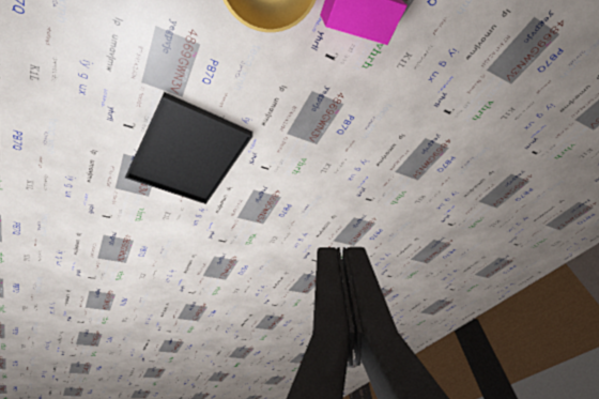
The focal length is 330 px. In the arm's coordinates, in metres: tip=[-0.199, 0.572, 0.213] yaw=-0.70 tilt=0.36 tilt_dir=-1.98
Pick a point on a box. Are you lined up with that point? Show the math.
Box: pixel (362, 10)
Where the gripper would land: (283, 3)
Offset right in the image ≈ 0.063 m
Offset up in the image ≈ 0.000 m
Image right, in the arm's axes = (cos(yaw), sin(yaw)) = (cos(-0.70), sin(-0.70)) = (0.765, -0.644)
Image up, in the arm's axes = (-sin(yaw), cos(yaw)) = (0.644, 0.765)
Move = offset right × image right + offset up × image up = 0.063 × (0.765, -0.644) + 0.000 × (0.644, 0.765) = (0.048, -0.041) m
New position = tip + move = (-0.199, 0.572) + (0.048, -0.041) = (-0.151, 0.531) m
Length of the move = √(0.048² + (-0.041)²) = 0.063 m
Lined up (within 0.02 m)? 0.063 ≥ 0.02, so no
